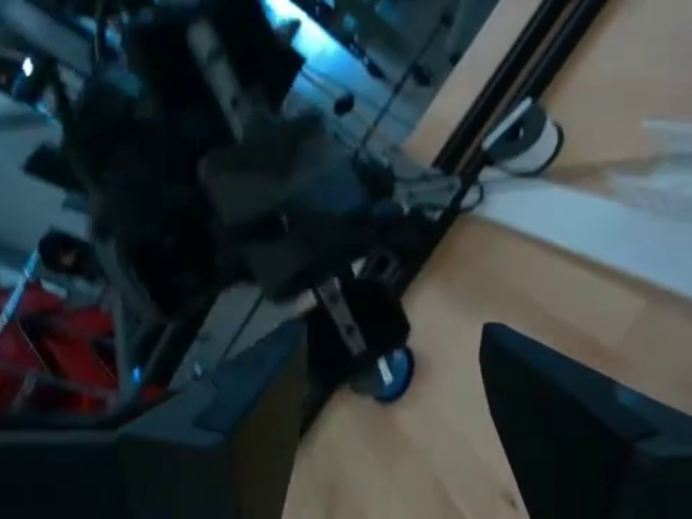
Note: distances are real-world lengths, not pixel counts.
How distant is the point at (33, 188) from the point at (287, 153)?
About 4799 mm apart.
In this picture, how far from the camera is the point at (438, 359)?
455 mm from the camera.
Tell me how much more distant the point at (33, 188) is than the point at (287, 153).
I'd say 3913 mm.
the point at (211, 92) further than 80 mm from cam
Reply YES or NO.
YES
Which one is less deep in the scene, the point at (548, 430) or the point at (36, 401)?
The point at (548, 430) is the nearer one.
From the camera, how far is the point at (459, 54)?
Maybe 2124 mm.
